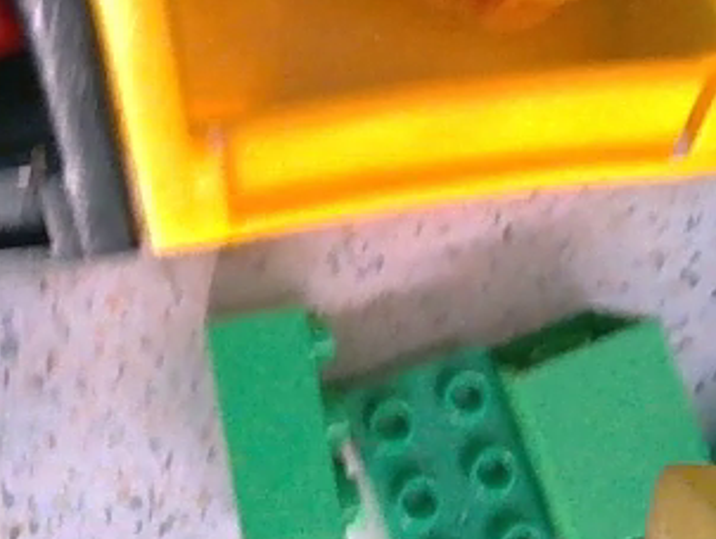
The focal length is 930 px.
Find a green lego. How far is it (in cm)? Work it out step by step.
Pixel: (596, 390)
Edges: (534, 464), (690, 408)
Apparent size = √((690 − 534)² + (464 − 408)²) = 166 px
Physical size ≈ 3.3 cm
Depth = focal length × physical size / apparent size = 930 × 3.3 / 166 = 18.5 cm
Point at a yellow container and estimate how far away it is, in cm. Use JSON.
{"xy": [691, 46], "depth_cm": 18.0}
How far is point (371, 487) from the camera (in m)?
0.203
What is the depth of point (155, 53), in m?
0.137
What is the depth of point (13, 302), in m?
0.198
